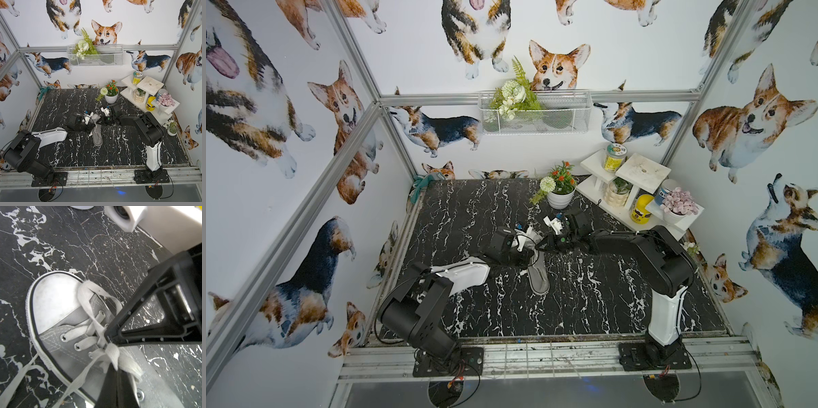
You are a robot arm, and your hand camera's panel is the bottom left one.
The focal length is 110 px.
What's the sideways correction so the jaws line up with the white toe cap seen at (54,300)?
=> Left by 0.065 metres.
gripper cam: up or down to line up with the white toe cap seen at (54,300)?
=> Up.
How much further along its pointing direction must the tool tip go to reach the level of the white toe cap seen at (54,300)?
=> 0.042 metres.
